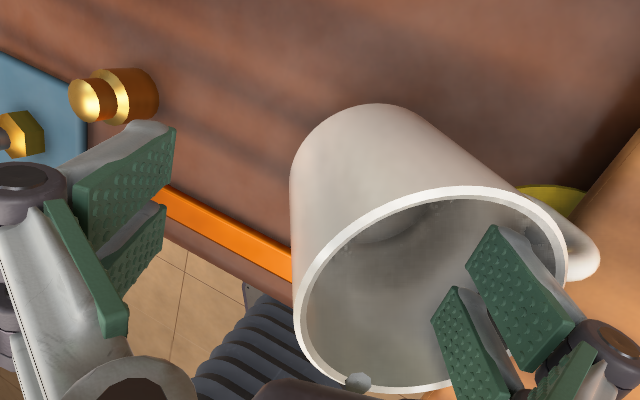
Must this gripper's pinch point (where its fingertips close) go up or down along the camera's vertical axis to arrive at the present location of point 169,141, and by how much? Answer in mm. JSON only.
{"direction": "up", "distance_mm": 32}

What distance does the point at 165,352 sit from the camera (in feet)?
6.587

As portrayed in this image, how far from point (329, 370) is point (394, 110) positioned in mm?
111

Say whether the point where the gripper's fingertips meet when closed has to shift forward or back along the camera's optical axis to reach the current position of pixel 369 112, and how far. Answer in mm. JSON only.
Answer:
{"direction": "forward", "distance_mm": 27}

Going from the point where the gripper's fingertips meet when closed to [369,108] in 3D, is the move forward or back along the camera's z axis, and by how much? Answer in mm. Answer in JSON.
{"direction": "forward", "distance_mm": 33}

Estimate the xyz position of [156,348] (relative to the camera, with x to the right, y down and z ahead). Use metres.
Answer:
(-0.908, 0.825, 2.026)

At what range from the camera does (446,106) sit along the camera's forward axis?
189 millimetres

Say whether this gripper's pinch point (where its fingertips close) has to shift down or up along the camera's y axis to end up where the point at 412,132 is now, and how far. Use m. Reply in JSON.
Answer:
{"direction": "up", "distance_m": 0.039}

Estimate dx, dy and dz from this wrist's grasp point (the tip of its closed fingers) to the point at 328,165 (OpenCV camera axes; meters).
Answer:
(0.003, -0.026, 0.000)

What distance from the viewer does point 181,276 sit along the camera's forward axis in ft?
5.692

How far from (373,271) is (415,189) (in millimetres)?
105

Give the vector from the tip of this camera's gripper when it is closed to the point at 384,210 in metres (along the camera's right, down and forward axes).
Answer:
(0.017, -0.011, -0.039)

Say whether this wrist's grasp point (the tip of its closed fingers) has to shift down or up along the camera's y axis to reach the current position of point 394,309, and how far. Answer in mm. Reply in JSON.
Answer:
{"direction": "down", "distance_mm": 38}

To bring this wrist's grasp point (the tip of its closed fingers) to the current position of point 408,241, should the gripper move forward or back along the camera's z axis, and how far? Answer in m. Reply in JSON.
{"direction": "forward", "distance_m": 0.070}

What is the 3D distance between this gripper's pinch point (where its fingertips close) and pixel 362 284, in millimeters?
61

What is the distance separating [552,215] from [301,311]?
124 mm

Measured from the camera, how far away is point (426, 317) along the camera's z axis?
0.538ft

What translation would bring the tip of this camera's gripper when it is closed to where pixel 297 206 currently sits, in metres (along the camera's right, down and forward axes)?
(-0.009, -0.011, 0.007)

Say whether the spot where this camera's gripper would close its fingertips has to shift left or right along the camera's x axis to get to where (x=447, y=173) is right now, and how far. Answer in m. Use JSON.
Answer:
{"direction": "right", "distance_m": 0.036}

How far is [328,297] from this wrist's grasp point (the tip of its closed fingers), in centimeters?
4.0
